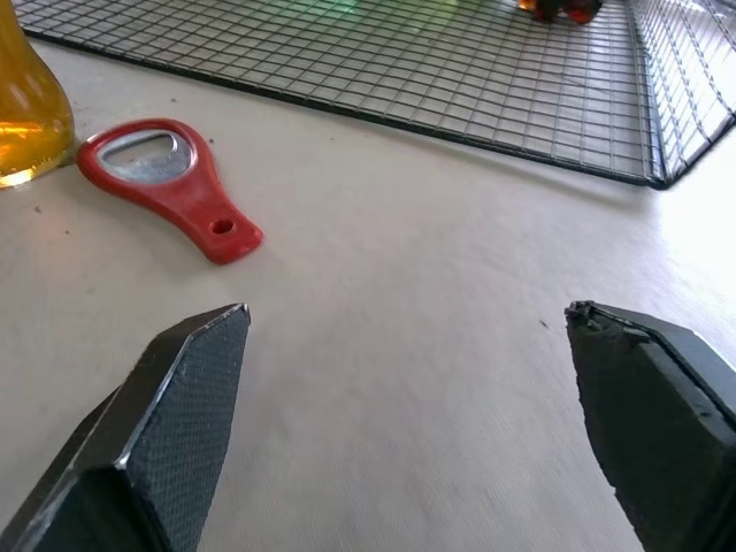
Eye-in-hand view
Operator: How far are the spot at pixel [584, 40] and the opener at [161, 183] from each other? (in centimetres) Format: JSON
Robot: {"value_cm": 27.8}
Operator: Distance of the spot at pixel [267, 500] relative to the spot at pixel [104, 127]? (in centimetres) Format: JSON
Robot: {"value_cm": 17.6}
Operator: Which is farther out, the spot at pixel [557, 230] or the spot at pixel [267, 500]? Format: JSON
Robot: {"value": "spot at pixel [557, 230]"}
